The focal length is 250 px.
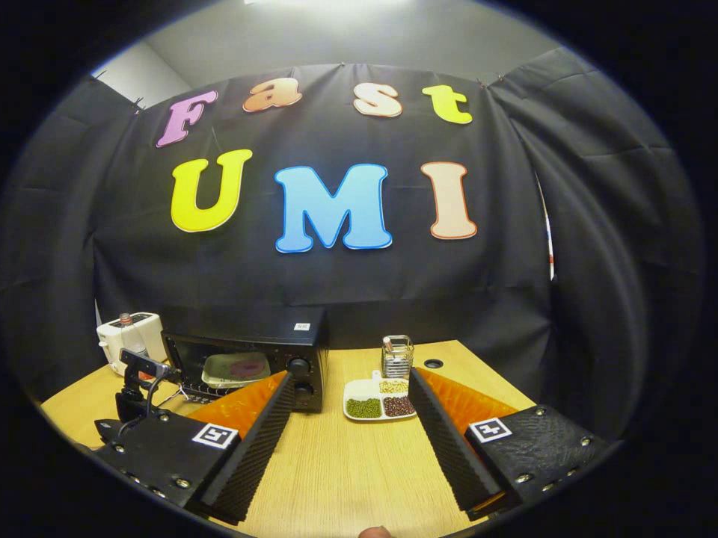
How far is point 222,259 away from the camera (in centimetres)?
64.9

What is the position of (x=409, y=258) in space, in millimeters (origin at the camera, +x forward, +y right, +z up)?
(677, 145, 35)

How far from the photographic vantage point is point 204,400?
0.348 metres

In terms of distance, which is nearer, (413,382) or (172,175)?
(413,382)

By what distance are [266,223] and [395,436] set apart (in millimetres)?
674

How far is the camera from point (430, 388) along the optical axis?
0.113 metres

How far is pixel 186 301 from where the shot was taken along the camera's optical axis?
65.2 centimetres

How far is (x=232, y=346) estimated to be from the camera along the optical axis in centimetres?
36.9

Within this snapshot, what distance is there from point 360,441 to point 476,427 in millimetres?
354

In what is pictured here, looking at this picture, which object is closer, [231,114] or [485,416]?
[485,416]

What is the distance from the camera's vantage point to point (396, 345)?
52.7 centimetres

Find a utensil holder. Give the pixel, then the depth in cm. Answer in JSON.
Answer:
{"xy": [396, 356], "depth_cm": 51.1}

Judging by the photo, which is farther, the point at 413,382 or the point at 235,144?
the point at 235,144

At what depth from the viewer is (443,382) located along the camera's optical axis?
0.117 metres

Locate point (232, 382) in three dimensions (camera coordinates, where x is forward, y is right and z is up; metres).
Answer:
(0.376, -0.247, -0.257)

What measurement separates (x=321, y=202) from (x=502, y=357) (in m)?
0.844

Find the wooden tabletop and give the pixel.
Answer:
(343, 471)

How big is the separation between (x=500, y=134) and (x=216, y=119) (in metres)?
1.095

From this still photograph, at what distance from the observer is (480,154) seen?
677mm
